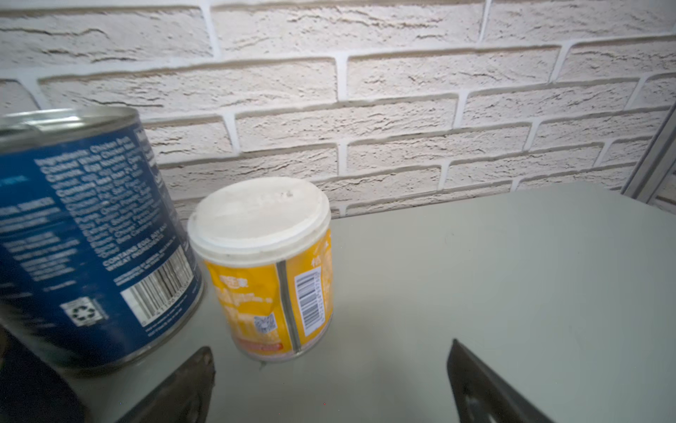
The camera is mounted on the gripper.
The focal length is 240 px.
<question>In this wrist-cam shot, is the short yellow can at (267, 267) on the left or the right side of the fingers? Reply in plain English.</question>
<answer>To reach the short yellow can at (267, 267), the hand has to go left.</answer>
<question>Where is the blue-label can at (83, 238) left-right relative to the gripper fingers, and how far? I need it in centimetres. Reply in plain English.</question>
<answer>Lining my fingers up with the blue-label can at (83, 238) takes a sideways move of 10 centimetres to the left.</answer>
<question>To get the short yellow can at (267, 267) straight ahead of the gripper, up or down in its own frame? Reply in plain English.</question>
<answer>For pointing at the short yellow can at (267, 267), the required vertical shift in the end effector's frame is up.</answer>
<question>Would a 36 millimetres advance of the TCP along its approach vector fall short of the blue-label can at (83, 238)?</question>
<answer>No</answer>
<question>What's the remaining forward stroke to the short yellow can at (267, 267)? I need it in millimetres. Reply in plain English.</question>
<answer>Ignoring sideways offset, the short yellow can at (267, 267) is ahead of the fingertips along the gripper's pointing direction by 16 millimetres.</answer>
